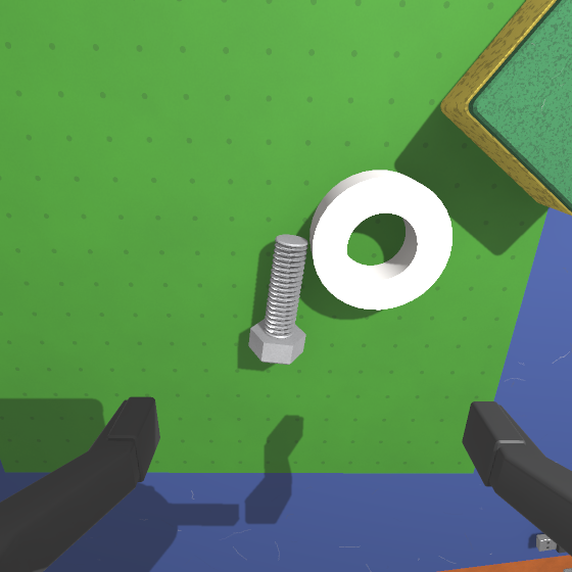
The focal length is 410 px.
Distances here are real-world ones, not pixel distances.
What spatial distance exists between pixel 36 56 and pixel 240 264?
12.2 centimetres

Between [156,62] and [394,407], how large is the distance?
21.9cm

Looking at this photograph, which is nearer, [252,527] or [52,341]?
[52,341]

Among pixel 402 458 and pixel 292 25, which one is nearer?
pixel 292 25

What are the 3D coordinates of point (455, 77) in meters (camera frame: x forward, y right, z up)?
(0.174, 0.072, 0.089)

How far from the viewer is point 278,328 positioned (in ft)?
0.661

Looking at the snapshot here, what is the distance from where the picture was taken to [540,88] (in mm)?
144

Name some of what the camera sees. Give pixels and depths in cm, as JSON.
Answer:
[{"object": "bolt", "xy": [282, 304], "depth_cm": 19.6}]

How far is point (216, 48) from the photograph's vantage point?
169mm

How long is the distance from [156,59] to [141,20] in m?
0.014

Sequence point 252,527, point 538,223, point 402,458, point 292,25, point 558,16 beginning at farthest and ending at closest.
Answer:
point 252,527 → point 402,458 → point 538,223 → point 292,25 → point 558,16

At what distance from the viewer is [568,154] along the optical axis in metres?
0.154

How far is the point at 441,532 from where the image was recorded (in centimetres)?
29.4

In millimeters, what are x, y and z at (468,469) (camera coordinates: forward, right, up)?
(269, 120, -121)

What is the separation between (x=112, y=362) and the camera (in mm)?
231

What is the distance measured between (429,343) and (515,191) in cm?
8.9

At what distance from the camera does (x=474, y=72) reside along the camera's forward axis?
0.164m

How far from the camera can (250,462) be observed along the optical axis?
0.864 ft
